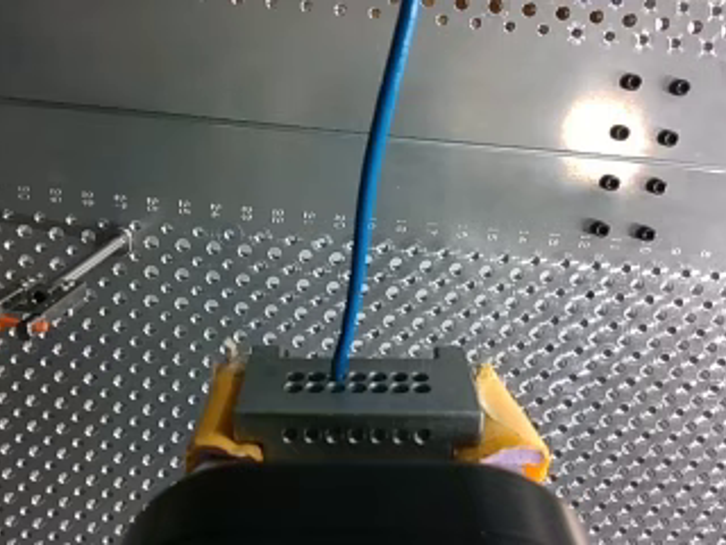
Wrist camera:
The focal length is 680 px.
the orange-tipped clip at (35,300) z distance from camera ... 31.3cm.
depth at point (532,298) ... 45.9cm.
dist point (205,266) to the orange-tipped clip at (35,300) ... 14.2cm.
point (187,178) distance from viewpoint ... 43.0cm.
